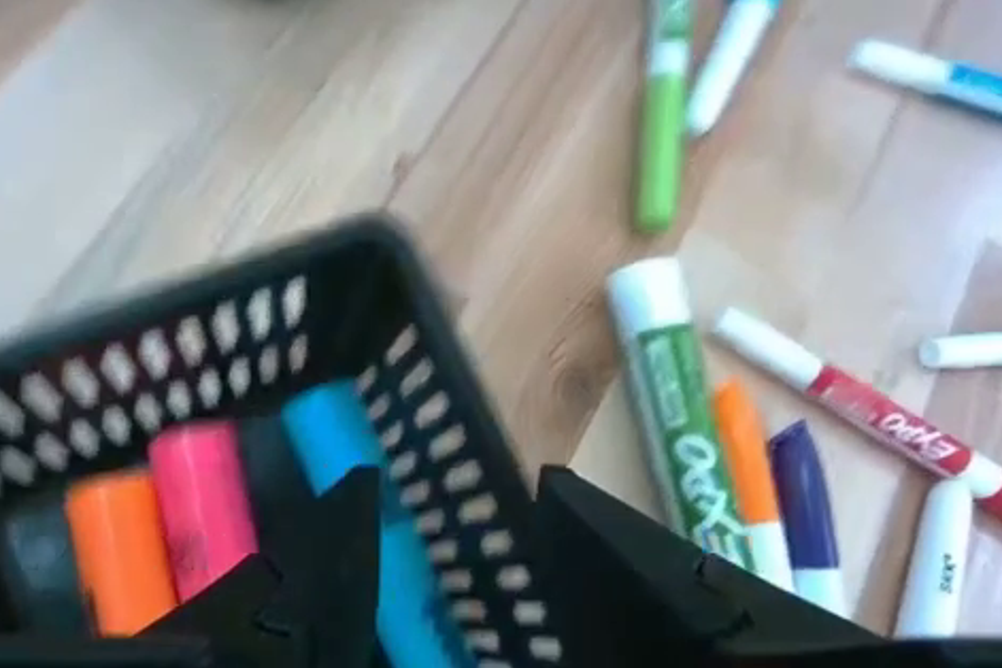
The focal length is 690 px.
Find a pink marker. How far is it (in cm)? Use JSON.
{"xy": [194, 456], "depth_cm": 14.1}
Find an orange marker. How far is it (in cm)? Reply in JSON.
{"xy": [109, 509], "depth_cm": 13.8}
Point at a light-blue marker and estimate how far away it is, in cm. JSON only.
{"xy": [994, 94], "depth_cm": 22.0}
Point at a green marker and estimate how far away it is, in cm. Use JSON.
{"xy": [666, 58], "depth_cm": 20.0}
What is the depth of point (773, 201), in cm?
20.6
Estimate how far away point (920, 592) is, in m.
0.18
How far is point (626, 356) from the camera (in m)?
0.18
